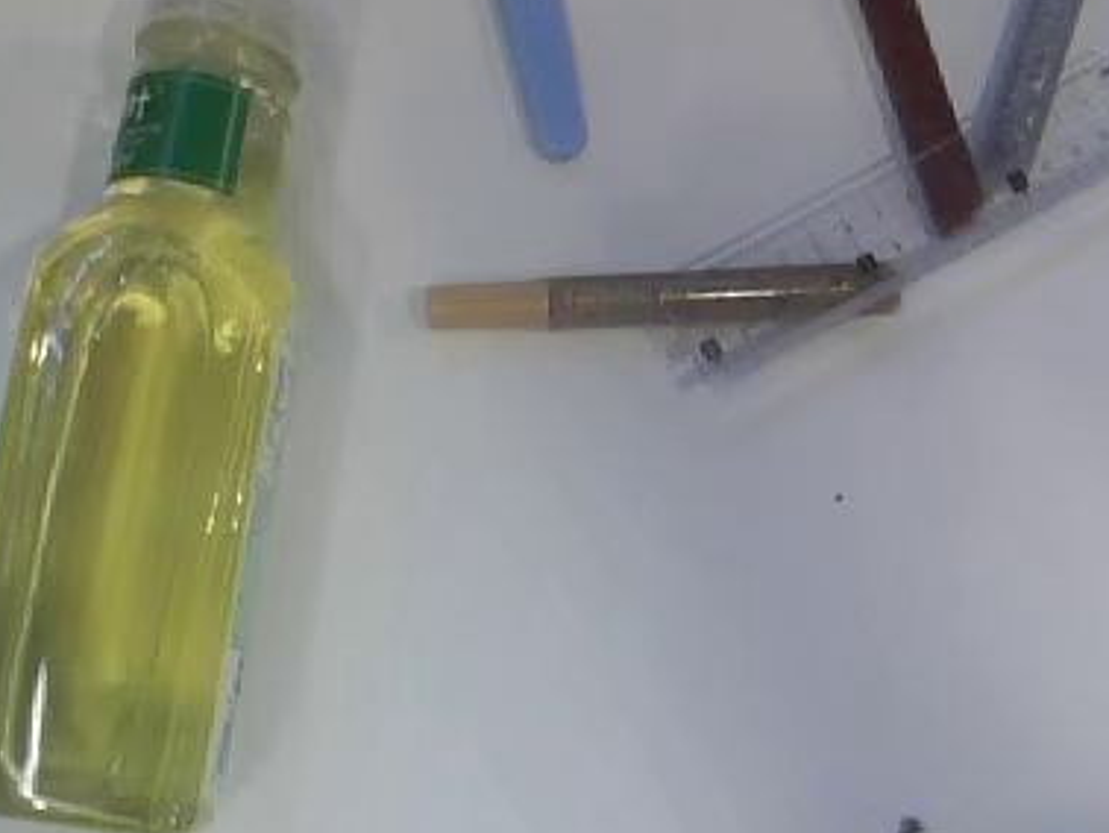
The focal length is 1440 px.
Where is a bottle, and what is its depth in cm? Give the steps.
Pixel: (89, 681)
Edge pixels: (14, 369), (275, 426)
Size in the image = √((275 − 14)² + (426 − 369)²) = 267 px
True size ≈ 5.8 cm
Distance from the camera = focal length × true size / size in the image = 1440 × 5.8 / 267 = 31.3 cm
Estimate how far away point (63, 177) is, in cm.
38.1
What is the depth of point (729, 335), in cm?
39.0
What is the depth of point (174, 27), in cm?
34.5
